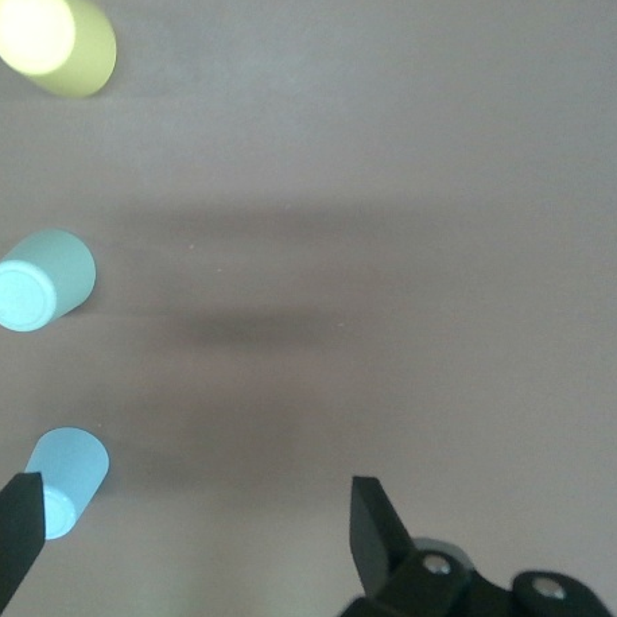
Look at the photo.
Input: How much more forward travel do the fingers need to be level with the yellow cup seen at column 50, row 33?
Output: 19.5 cm
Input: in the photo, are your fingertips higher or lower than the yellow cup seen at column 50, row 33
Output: lower
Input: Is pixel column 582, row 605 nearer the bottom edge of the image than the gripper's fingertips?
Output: yes
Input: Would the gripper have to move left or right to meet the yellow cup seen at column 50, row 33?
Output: left
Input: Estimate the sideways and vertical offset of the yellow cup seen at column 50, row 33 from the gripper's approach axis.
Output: left 10.8 cm, up 20.9 cm
